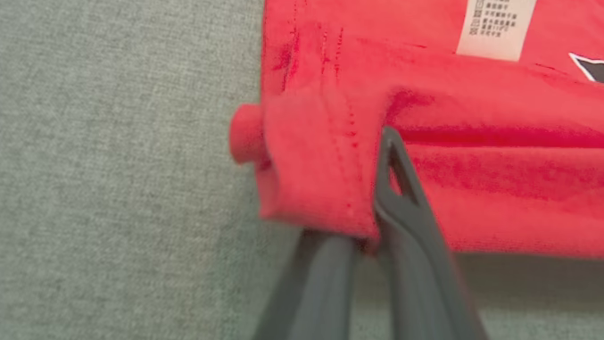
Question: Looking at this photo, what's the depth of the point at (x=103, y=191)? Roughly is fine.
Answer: 14 cm or so.

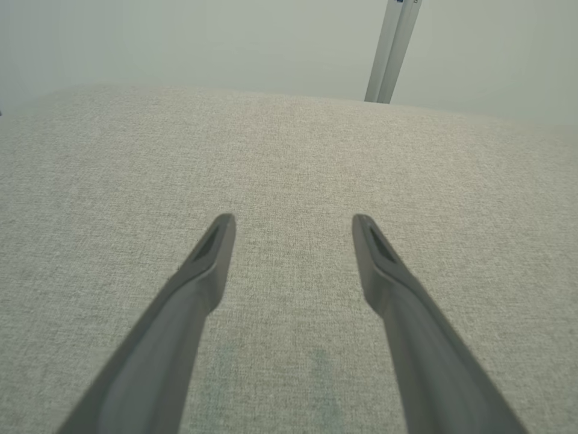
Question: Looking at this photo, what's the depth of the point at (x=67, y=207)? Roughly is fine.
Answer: 21 cm or so.

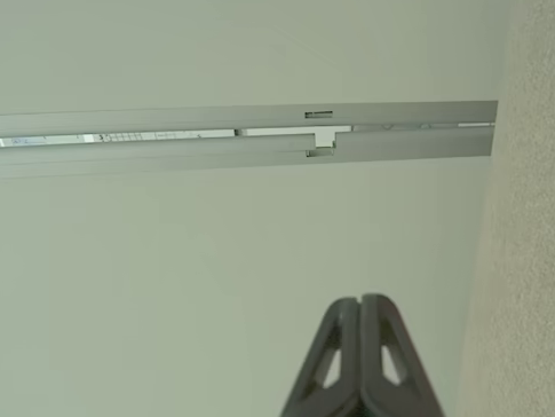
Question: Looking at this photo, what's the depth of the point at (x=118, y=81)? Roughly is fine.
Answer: 69 cm or so.

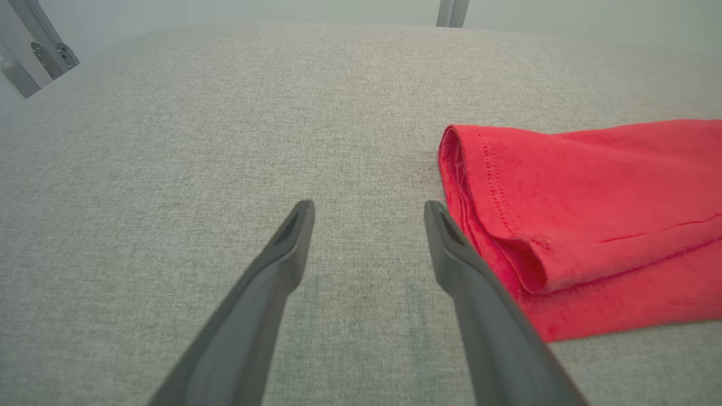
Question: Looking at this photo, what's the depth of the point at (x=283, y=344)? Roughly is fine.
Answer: 12 cm or so.

